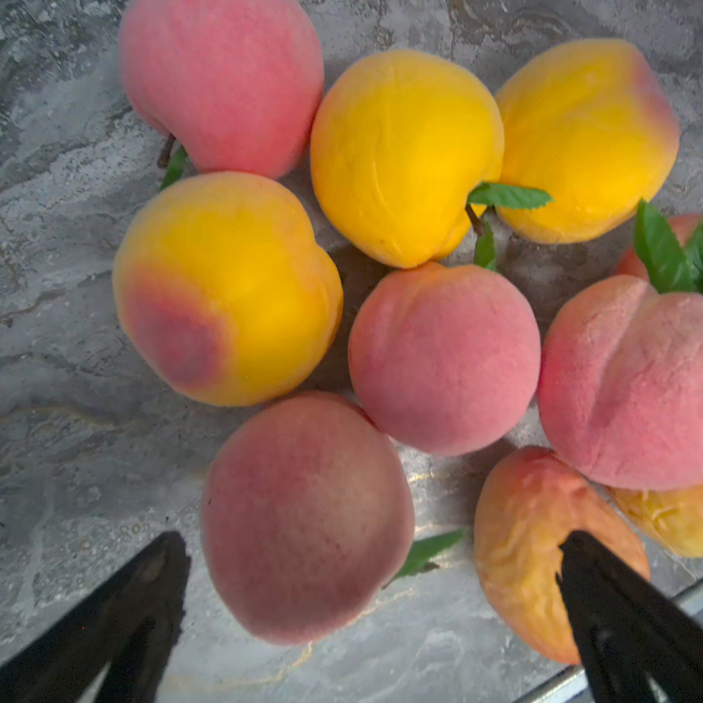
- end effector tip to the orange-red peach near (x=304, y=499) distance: 3.1 cm
